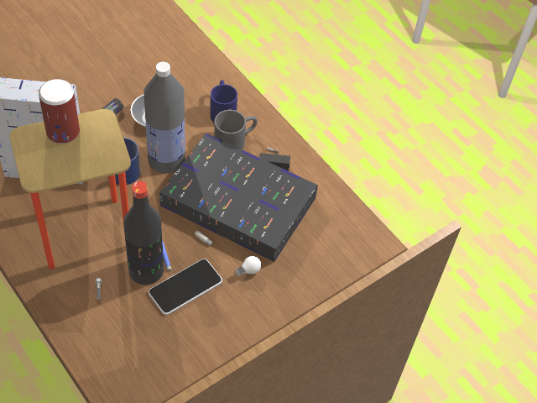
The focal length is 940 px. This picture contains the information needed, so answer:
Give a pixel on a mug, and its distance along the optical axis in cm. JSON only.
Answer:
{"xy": [232, 127], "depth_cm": 228.1}

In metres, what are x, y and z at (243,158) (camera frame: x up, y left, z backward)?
(0.101, 0.058, -2.183)

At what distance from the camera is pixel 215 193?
2118mm

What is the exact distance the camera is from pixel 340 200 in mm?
2195

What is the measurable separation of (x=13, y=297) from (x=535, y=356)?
1.521 meters

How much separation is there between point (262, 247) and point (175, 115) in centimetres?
34.5

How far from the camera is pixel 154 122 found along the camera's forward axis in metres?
2.069

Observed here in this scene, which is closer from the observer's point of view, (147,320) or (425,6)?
(147,320)

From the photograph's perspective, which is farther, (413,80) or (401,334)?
(413,80)

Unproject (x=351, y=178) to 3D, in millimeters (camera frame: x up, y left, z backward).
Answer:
(75, -272, -3057)

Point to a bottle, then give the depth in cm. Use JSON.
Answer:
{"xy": [143, 238], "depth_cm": 188.3}

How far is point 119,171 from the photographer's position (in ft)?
6.003

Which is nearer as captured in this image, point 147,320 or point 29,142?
point 29,142

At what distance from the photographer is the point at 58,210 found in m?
2.127

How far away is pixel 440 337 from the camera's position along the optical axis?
8.961ft

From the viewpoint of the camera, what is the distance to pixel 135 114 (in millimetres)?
2285

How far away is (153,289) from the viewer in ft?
6.605

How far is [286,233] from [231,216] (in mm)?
130

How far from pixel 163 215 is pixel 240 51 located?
1.358 meters
